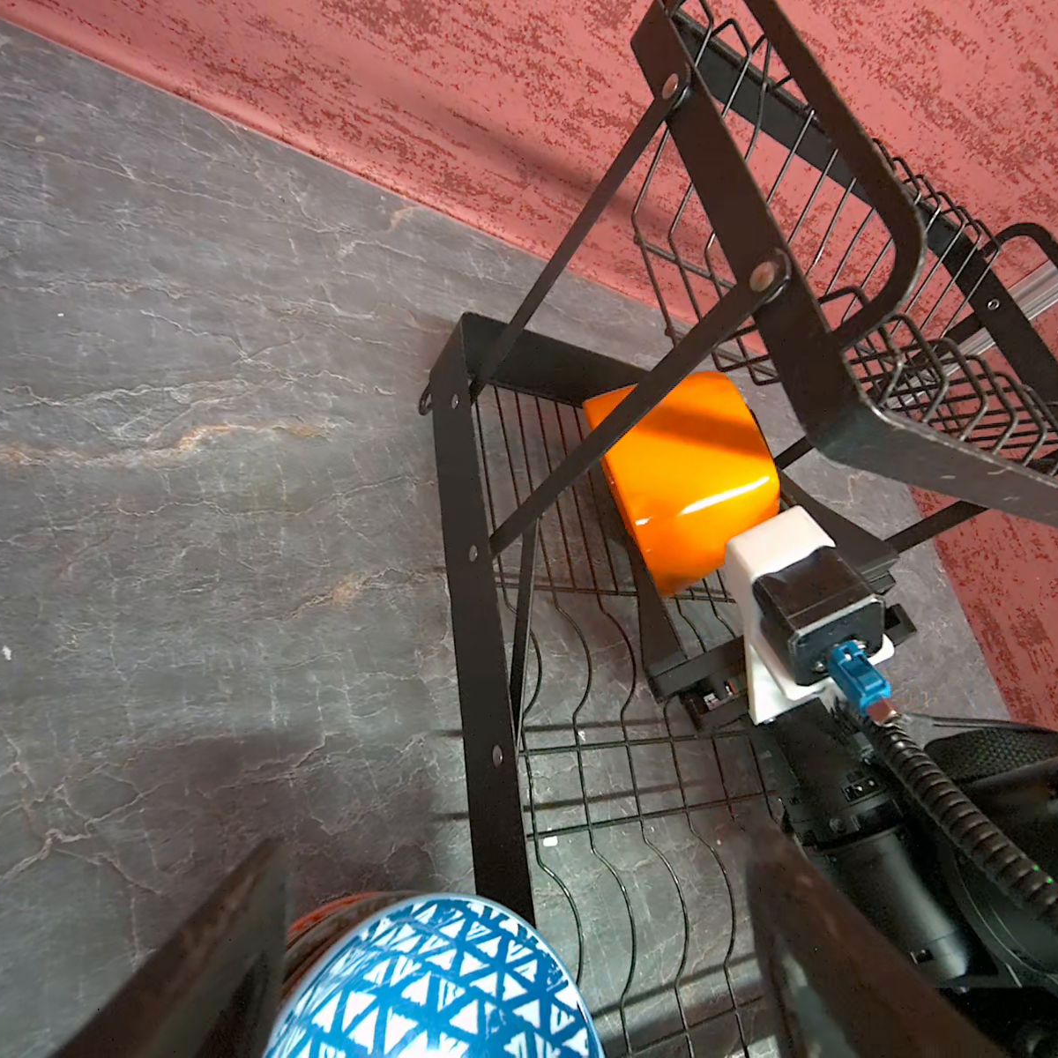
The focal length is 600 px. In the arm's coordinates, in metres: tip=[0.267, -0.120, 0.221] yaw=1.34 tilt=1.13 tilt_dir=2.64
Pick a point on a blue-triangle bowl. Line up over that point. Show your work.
Blue-triangle bowl: at (430, 984)
Spot straight below the gripper: (328, 903)
Error right in the picture ≈ 0.040 m
Error up in the picture ≈ -0.019 m
Picture right, in the arm's axes = (cos(yaw), sin(yaw)) = (cos(1.34), sin(1.34)) = (0.229, 0.973)
Picture up, in the arm's axes = (-sin(yaw), cos(yaw)) = (-0.973, 0.229)
Move = error right × picture right + error up × picture up = 0.040 × (0.229, 0.973) + (-0.019) × (-0.973, 0.229) = (0.028, 0.035) m
New position = tip + move = (0.267, -0.120) + (0.028, 0.035) = (0.295, -0.085) m
Length of the move = √(0.028² + 0.035²) = 0.045 m
Lined up to begin with (within 0.02 m)? 0.045 ≥ 0.02, so no
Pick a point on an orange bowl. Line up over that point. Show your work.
Orange bowl: at (683, 477)
Spot straight below the gripper: (328, 903)
Error right in the picture ≈ 0.134 m
Error up in the picture ≈ 0.170 m
Picture right, in the arm's axes = (cos(yaw), sin(yaw)) = (cos(1.34), sin(1.34)) = (0.229, 0.973)
Picture up, in the arm's axes = (-sin(yaw), cos(yaw)) = (-0.973, 0.229)
Move = error right × picture right + error up × picture up = 0.134 × (0.229, 0.973) + 0.170 × (-0.973, 0.229) = (-0.135, 0.169) m
New position = tip + move = (0.267, -0.120) + (-0.135, 0.169) = (0.132, 0.049) m
Length of the move = √((-0.135)² + 0.169²) = 0.216 m
Lined up to begin with (within 0.02 m)? 0.216 ≥ 0.02, so no
